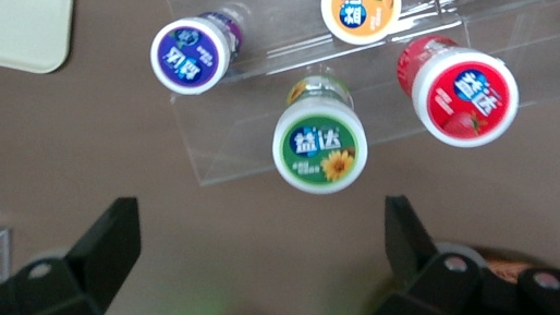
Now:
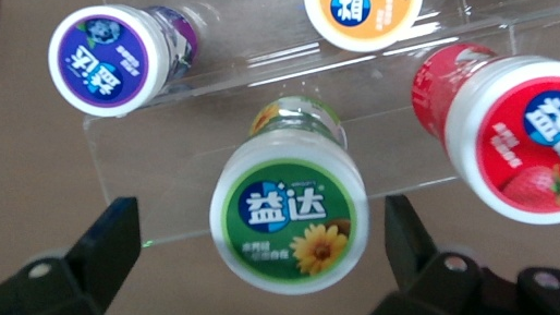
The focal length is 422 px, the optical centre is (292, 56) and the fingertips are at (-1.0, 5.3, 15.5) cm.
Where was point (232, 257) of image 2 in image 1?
[287, 172]
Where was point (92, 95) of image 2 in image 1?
[180, 80]
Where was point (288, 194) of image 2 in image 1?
[318, 134]
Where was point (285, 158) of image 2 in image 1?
[315, 114]
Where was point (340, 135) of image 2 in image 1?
[349, 100]
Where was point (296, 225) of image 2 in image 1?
[324, 152]
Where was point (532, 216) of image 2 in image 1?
[461, 142]
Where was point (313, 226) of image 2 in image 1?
[333, 152]
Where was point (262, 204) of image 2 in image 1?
[303, 141]
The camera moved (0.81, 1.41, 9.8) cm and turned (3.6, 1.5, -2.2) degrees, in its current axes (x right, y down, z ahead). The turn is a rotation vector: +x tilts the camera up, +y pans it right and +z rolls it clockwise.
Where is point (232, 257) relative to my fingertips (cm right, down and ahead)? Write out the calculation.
Match in image 1: (287, 172)
Lens distortion: small
With the camera's turn undone = (287, 172) rotated by (-3.6, -1.5, 2.2) degrees = (271, 201)
Shift in y = 201 - 257 = -56 px
Pixels from centre = 201 - 56 = 145 px
Depth = (focal length * move down - pixels from centre * move ahead) / shift = (422 * 1.41 - 145 * 9.8) / (-56) = (595.02 - 1421) / (-56) = -825.98 / (-56) = 14.7 cm
Right of the camera = (x - centre x) * depth / focal length = (232 - 292) * 14.7 / 422 = -2.1 cm
Down from the camera = (y - centre y) * depth / focal length = (257 - 56) * 14.7 / 422 = 7.0 cm
From the fingertips = (right, down, depth) - fingertips = (-2.1, 7.0, 14.7) - (-1.0, 5.3, 15.5) = (-1.1, 1.7, -0.8) cm
Between the fingers? maybe
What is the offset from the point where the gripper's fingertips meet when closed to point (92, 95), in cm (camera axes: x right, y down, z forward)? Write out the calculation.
Match in image 1: (180, 80)
Lens distortion: small
With the camera's turn undone = (180, 80) rotated by (-3.6, -1.5, 2.2) degrees = (166, 102)
Shift in x = 166 - 92 = 74 px
Pixels from centre = 166 - 292 = -126 px
Depth = (focal length * move right - pixels from centre * move ahead) / shift = (422 * 0.81 - (-126) * 9.8) / 74 = (341.82 - (-1234.8)) / 74 = 1576.62 / 74 = 21.3 cm
Right of the camera ≈ -10.2 cm
Down from the camera ≈ 2.0 cm
From the fingertips = (right, down, depth) - fingertips = (-10.2, 2.0, 21.3) - (-1.0, 5.3, 15.5) = (-9.2, -3.3, 5.8) cm
Between the fingers? no
